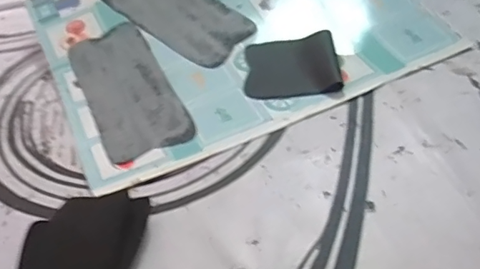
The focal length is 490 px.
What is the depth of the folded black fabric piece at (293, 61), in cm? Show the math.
Edges: (243, 86), (340, 66)
Actual size ≈ 11.9 cm
Size in pixels = √((340 - 243)² + (86 - 66)²) = 99 px
Distance from the camera = focal length · actual size / size in pixels = 490 · 11.9 / 99 = 58.9 cm
